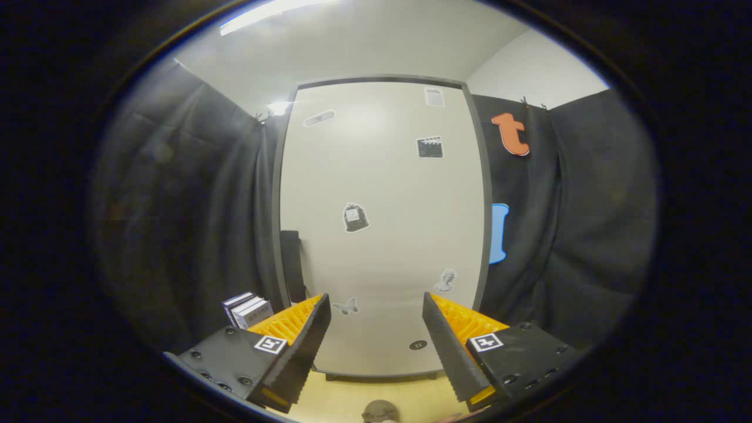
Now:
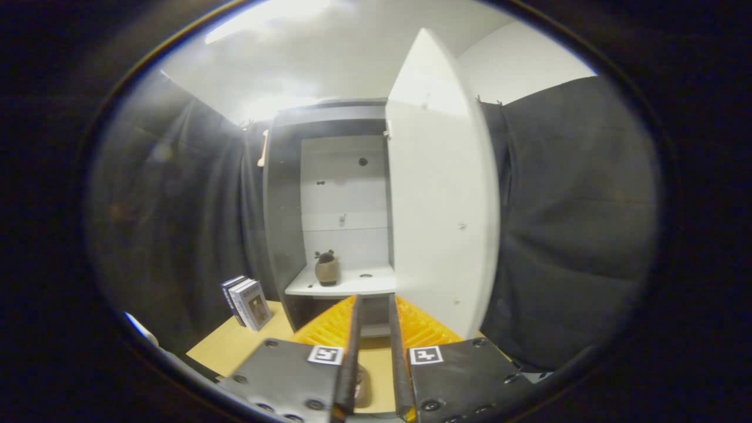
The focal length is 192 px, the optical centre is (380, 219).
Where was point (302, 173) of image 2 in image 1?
hidden
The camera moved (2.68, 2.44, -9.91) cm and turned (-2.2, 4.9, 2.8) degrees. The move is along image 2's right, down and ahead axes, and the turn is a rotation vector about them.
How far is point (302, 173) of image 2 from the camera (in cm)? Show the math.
Match in image 1: hidden, so can't triangulate
Depth by eye ≈ 73.9 cm
